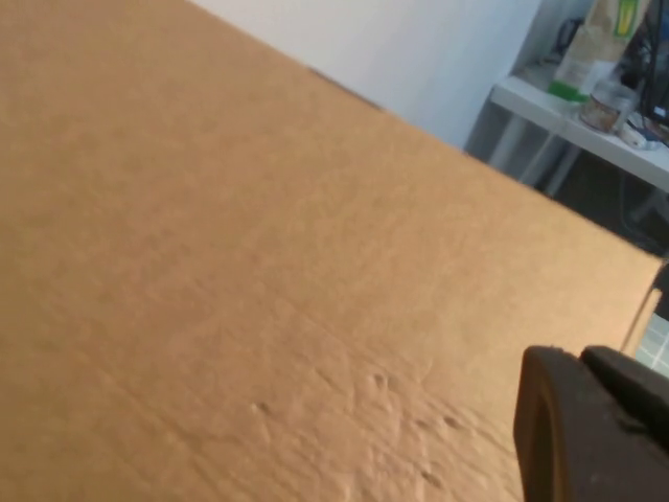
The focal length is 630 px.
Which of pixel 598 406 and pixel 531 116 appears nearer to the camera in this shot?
pixel 598 406

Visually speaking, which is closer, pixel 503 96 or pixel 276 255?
pixel 276 255

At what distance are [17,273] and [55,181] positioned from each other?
0.057 meters

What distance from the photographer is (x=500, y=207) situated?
1.243 ft

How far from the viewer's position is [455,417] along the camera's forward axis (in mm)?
251

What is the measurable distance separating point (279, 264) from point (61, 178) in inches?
4.13

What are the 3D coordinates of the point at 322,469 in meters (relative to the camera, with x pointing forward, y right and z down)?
(0.217, -0.005, 0.072)

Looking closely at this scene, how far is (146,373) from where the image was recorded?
22.7 centimetres

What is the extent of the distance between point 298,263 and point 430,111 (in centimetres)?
74.3

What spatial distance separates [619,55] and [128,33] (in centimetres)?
88.7

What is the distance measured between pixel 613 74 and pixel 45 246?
107.4cm

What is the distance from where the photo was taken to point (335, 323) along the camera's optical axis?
272 mm

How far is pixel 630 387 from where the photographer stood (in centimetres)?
9.7

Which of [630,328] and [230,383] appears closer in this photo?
[230,383]

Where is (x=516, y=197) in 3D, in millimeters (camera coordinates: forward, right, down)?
(393, 111, -38)

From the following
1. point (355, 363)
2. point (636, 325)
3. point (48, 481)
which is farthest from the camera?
point (636, 325)

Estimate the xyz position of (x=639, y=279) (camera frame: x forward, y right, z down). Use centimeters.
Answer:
(36.0, 17.0, 1.2)

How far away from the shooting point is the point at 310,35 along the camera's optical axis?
654 mm

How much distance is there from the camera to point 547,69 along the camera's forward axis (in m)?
1.224

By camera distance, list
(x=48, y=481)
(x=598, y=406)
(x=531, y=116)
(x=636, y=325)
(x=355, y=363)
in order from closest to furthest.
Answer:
1. (x=598, y=406)
2. (x=48, y=481)
3. (x=355, y=363)
4. (x=636, y=325)
5. (x=531, y=116)

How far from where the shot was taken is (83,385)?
0.710 feet

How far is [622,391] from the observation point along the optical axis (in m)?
0.096
